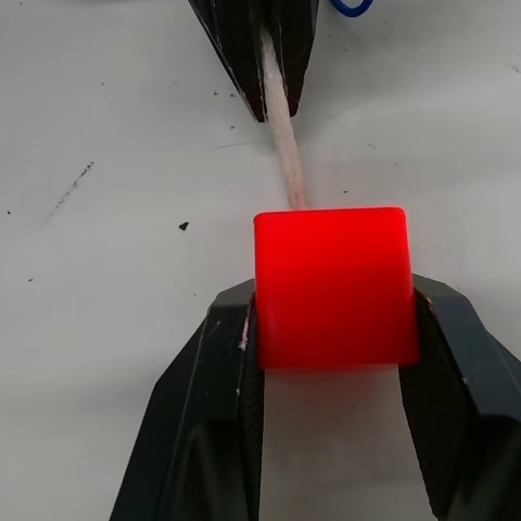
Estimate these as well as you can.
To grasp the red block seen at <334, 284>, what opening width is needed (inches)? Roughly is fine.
Roughly 1 inch.
